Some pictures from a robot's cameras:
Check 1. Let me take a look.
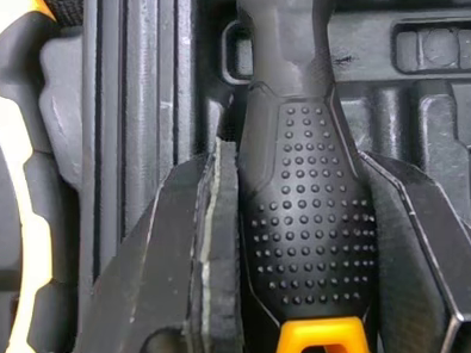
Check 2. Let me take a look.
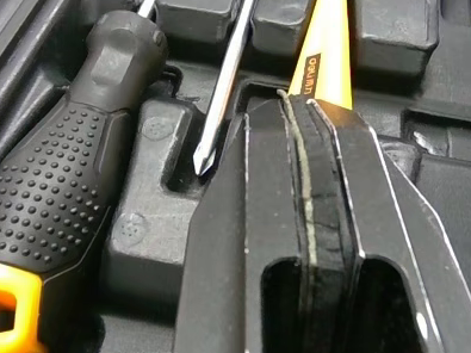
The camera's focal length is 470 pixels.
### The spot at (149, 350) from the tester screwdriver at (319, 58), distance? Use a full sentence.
The straight-line distance between the spot at (149, 350) and the tester screwdriver at (319, 58) is 7cm.

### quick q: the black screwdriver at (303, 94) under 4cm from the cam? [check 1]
no

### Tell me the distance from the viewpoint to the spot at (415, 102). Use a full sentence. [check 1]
From where the picture was taken, the spot at (415, 102) is about 11cm away.

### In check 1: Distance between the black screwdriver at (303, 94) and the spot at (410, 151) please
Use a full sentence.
The Euclidean distance from the black screwdriver at (303, 94) to the spot at (410, 151) measures 5cm.

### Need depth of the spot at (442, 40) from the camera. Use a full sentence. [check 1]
Seen from the camera, the spot at (442, 40) lies at a depth of 12cm.

